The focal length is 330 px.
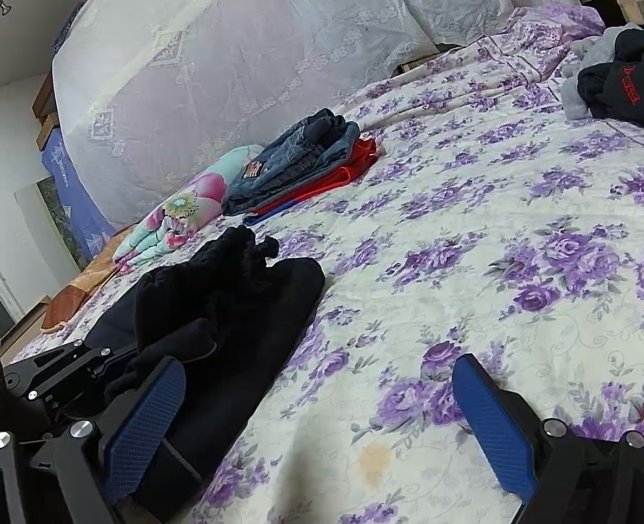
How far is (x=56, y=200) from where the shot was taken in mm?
1490

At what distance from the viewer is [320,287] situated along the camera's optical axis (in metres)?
0.242

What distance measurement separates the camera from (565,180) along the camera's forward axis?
18.6 cm

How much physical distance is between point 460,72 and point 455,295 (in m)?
0.654

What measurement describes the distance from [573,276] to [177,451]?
207 mm

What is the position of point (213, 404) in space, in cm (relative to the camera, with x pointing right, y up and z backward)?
(-5.9, -7.7, -16.2)

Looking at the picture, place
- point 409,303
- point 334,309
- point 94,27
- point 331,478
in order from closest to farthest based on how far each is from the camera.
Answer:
point 331,478
point 409,303
point 334,309
point 94,27

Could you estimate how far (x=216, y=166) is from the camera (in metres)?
0.880

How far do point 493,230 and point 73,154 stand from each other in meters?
1.613

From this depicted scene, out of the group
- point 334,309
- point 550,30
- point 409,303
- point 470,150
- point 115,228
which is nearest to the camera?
point 409,303

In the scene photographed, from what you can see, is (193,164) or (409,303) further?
(193,164)

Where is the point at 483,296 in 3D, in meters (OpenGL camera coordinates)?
(0.078, -0.016, -0.146)

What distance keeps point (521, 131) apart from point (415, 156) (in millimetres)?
147

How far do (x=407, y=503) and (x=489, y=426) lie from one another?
0.035 meters

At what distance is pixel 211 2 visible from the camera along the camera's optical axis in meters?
0.757

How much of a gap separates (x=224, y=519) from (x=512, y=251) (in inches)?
7.57

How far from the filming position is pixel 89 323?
0.601 metres

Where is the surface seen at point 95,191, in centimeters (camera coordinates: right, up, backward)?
(-102.3, 32.2, -123.1)

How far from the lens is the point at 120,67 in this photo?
92.3 centimetres

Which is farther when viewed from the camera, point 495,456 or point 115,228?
point 115,228

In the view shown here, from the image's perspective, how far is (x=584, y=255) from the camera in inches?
4.92

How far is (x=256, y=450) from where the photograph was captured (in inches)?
5.31

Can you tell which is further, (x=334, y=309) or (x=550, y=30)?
(x=550, y=30)
